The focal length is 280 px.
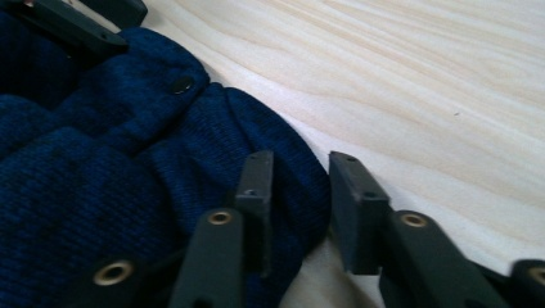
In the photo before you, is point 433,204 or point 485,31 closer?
point 433,204

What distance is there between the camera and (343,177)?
0.080 m

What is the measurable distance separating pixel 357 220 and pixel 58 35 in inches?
6.36

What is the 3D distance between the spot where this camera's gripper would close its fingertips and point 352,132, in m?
0.035

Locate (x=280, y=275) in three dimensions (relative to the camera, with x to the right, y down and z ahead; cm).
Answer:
(0.3, 3.7, 8.4)

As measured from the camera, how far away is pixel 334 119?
131 millimetres

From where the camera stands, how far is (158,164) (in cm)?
9.2

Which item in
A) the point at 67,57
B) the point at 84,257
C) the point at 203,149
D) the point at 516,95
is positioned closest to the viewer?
the point at 84,257

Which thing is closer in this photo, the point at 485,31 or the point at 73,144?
the point at 73,144

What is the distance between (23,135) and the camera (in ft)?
0.236

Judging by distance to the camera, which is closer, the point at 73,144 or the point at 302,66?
the point at 73,144

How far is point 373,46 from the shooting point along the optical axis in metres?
0.148

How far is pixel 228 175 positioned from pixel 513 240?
10.3 centimetres

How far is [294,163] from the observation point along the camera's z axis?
0.312 ft

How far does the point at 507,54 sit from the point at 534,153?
0.054 m

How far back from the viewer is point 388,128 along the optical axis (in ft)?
0.409

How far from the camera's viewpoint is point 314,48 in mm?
153

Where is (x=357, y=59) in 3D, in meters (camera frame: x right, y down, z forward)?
(0.045, -0.049, 0.145)

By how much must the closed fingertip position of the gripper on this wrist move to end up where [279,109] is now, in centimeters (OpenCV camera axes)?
(-0.5, -2.8, 2.5)

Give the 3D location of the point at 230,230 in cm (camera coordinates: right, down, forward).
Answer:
(-0.9, 1.7, 6.1)

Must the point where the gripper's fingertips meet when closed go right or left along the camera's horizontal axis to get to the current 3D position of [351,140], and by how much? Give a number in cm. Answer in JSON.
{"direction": "right", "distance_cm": 2.7}

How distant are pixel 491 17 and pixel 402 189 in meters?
0.113

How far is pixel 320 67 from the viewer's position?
0.480 ft

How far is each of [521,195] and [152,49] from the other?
17.2 centimetres

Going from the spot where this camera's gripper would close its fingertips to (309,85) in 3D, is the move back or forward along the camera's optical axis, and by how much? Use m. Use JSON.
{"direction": "forward", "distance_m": 0.030}

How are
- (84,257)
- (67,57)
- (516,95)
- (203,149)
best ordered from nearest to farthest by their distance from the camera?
(84,257), (203,149), (516,95), (67,57)

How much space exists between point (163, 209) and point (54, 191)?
1.06 inches
